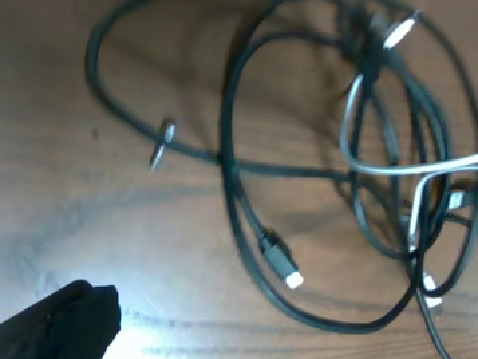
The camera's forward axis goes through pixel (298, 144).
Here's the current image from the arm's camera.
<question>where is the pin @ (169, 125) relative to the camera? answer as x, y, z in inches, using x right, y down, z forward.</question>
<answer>(-2.5, -0.4, 8.4)</answer>
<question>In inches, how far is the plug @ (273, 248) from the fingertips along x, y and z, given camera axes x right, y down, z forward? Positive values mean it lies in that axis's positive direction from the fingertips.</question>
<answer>(-0.5, 0.9, 5.4)</answer>
